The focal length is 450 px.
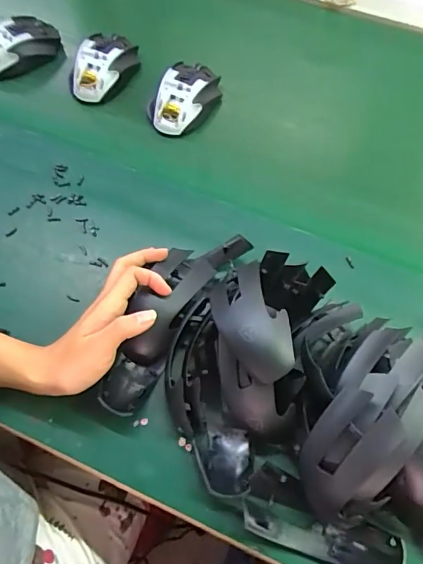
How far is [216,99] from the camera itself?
560mm

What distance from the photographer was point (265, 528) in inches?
13.99

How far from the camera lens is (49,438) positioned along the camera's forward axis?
398 millimetres

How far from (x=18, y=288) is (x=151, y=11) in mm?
487

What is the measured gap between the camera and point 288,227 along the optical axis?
0.497 metres

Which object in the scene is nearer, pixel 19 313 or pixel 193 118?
pixel 19 313

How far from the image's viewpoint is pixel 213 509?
38.1cm

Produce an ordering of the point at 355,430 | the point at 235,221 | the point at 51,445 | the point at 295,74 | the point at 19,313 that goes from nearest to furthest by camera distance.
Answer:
the point at 355,430
the point at 51,445
the point at 19,313
the point at 235,221
the point at 295,74

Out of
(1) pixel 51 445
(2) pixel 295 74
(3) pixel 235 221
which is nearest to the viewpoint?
(1) pixel 51 445

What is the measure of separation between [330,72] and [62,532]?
2.243 ft

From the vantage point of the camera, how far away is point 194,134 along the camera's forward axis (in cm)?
55.5

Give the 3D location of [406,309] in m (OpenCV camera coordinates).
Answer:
(0.213, 0.030, 0.496)

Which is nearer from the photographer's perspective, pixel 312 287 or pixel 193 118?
pixel 312 287

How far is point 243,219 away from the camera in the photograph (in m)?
0.507

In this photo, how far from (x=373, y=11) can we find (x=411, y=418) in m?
0.632

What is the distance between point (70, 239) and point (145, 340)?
5.87 inches

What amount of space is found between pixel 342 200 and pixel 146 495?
383 millimetres

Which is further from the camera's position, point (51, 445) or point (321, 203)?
point (321, 203)

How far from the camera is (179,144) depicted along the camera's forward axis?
551 millimetres

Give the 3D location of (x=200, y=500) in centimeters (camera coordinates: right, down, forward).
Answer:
(-0.9, 18.1, 38.4)

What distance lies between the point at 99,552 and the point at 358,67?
0.710 m

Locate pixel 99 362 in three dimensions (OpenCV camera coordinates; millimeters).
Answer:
(-89, 64, 361)

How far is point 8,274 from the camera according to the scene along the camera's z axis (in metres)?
0.458
